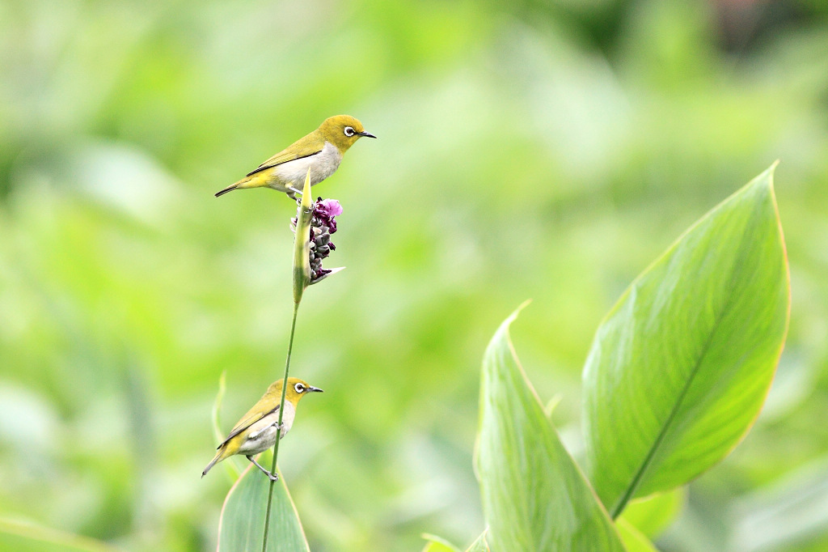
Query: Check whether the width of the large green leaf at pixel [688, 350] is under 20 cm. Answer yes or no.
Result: yes
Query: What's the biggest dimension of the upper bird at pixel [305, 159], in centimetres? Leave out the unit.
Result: 9.6
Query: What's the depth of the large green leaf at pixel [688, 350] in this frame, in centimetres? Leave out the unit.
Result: 88.1
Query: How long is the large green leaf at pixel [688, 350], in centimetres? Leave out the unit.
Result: 27.2
